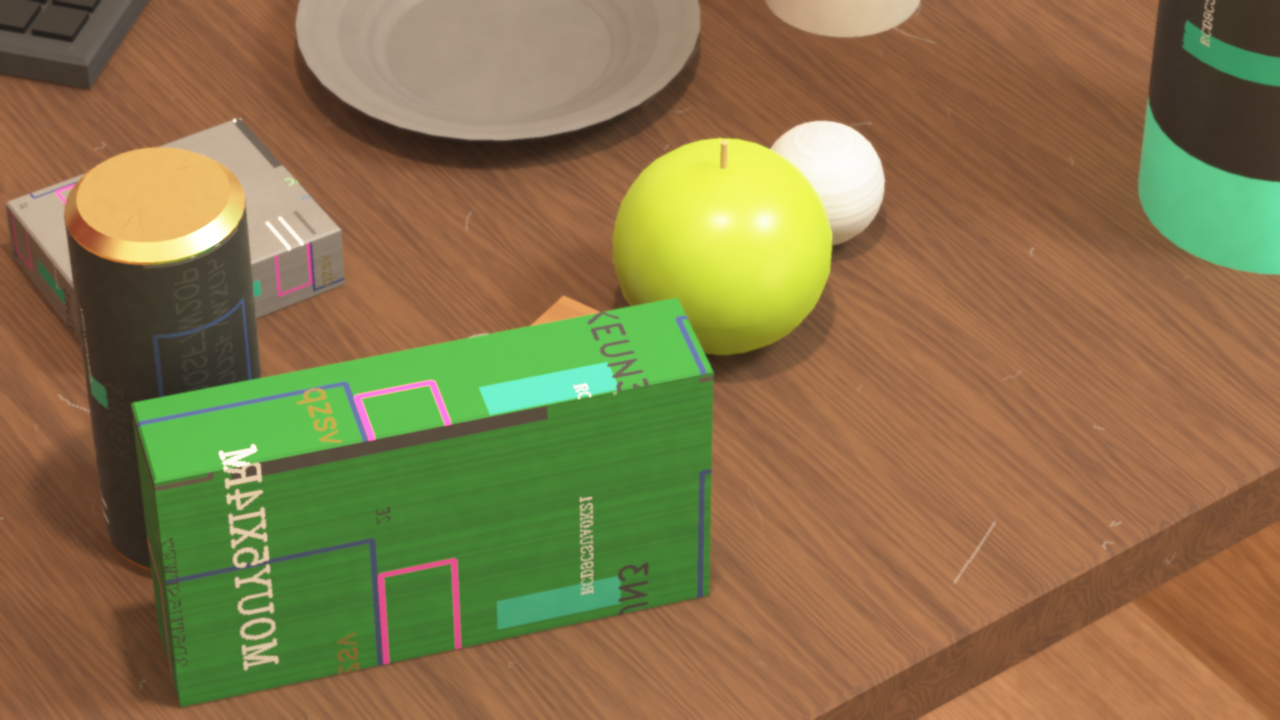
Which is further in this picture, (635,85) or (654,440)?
(635,85)

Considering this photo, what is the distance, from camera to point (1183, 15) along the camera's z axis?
1214mm

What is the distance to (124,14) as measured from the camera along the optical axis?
4.437 ft

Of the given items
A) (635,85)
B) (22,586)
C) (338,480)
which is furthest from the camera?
(635,85)

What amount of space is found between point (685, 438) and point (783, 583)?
2.99 inches

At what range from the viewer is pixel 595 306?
1.243m

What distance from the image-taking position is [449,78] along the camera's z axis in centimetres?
133.4

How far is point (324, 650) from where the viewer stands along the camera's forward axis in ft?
3.619

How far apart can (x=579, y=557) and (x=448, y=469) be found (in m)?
0.061

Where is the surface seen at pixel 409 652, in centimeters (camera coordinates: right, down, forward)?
(-7.0, 8.9, 111.4)

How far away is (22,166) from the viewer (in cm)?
130.1

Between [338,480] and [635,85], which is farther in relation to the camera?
[635,85]

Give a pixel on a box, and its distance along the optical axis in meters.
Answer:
[427,499], 1.076 meters

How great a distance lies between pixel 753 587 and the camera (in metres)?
1.141

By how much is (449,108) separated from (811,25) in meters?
0.142

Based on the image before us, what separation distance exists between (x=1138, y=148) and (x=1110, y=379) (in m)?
0.127

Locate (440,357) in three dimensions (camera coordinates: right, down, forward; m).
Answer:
(-0.059, -0.001, 1.080)

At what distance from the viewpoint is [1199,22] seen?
1.208m
